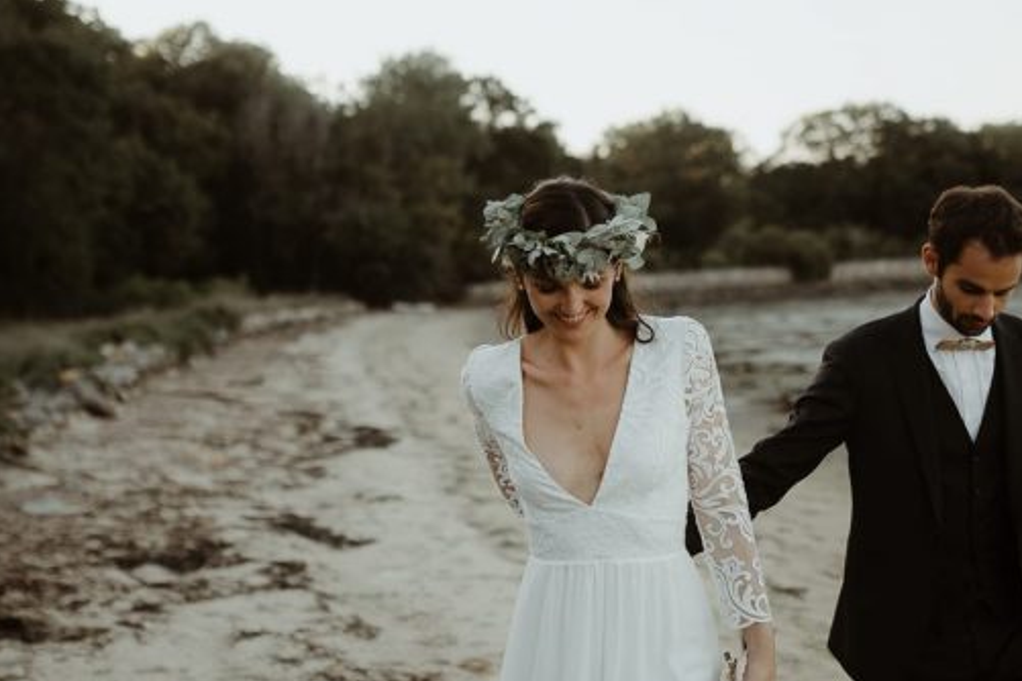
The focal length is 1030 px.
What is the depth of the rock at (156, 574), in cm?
637.3
